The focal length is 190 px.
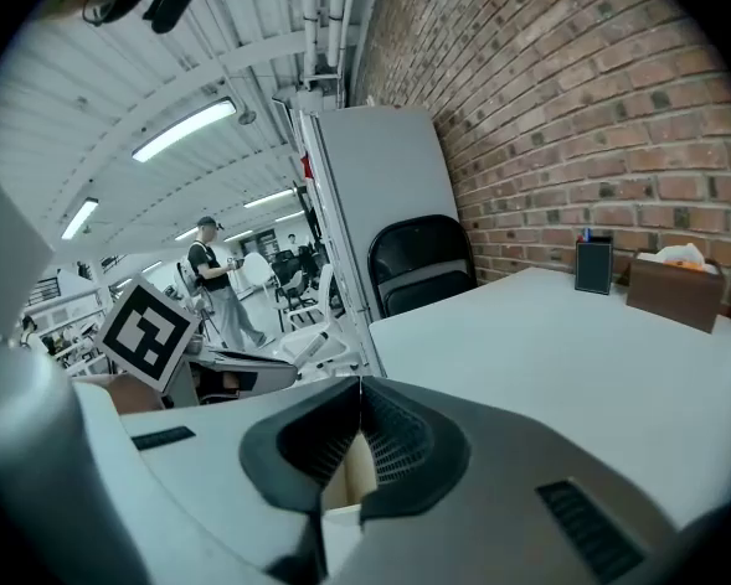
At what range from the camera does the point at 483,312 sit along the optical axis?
394 mm

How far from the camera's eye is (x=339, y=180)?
0.65 meters

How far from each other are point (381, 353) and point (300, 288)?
2271 millimetres

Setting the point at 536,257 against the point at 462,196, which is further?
the point at 462,196

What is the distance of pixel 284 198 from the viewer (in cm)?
351.1

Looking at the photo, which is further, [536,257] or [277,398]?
[536,257]

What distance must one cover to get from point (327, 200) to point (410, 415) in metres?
0.73

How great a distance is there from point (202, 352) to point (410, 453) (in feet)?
0.60

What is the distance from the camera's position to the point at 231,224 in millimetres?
3490

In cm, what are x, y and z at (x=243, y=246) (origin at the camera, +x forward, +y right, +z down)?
(359.6, -261.8, -98.9)

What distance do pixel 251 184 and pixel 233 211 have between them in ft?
2.33

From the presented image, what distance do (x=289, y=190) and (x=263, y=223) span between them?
0.91 m

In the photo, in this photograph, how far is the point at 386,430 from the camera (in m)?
0.08

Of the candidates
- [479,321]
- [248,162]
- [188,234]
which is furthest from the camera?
[188,234]

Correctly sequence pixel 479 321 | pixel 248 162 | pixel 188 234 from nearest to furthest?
pixel 479 321, pixel 248 162, pixel 188 234

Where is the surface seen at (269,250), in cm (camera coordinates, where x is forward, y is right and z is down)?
(368.3, -201.1, -86.7)

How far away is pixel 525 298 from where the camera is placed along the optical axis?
0.39m

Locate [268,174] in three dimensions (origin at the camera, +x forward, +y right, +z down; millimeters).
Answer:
(3246, -1992, -2435)

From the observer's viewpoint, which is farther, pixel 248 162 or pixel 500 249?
pixel 248 162

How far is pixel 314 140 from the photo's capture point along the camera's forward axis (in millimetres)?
603

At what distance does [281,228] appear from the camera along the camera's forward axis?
12.029ft

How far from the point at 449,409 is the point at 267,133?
3.74 meters

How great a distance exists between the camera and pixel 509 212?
1.853 ft
